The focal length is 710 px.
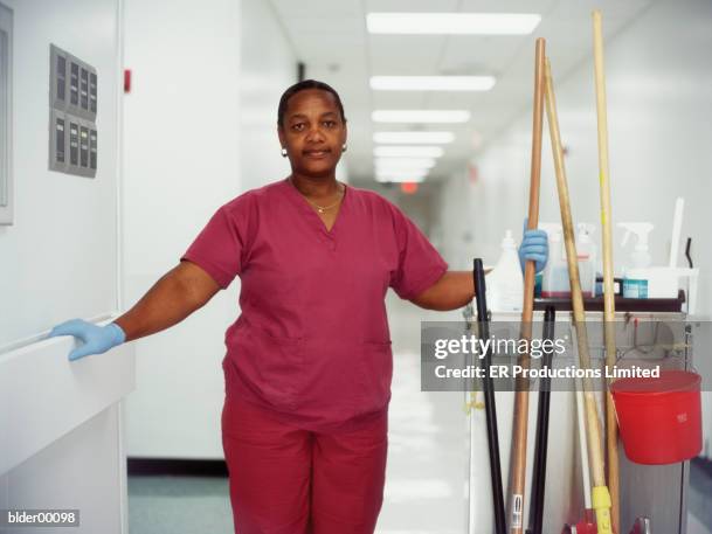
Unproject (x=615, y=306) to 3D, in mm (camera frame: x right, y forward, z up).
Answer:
(682, 1868, -104)

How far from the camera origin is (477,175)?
11.3m

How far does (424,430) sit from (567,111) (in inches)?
136

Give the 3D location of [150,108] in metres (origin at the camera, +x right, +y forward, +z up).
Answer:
(-0.87, 3.01, 0.67)

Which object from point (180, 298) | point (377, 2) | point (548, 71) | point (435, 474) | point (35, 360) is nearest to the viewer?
point (35, 360)

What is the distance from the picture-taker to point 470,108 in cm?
727

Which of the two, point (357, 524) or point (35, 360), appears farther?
point (357, 524)

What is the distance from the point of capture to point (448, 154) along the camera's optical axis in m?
11.2

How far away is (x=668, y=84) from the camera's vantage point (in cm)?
390

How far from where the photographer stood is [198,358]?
3.07 m

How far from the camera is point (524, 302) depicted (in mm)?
1768

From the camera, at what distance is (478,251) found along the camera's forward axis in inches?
442

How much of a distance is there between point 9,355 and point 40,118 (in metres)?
0.47

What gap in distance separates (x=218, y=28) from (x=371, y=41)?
6.19 ft

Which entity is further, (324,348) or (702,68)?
(702,68)

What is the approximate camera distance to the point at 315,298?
61.2 inches

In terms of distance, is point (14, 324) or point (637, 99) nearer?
point (14, 324)

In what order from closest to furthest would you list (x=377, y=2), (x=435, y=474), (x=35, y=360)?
(x=35, y=360) → (x=435, y=474) → (x=377, y=2)

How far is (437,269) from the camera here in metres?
1.78

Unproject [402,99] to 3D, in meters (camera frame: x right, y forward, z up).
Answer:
(0.44, 6.75, 1.59)

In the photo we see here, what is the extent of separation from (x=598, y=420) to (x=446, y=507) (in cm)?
117

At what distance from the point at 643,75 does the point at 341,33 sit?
1863 mm

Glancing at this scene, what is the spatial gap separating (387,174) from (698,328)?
478 inches
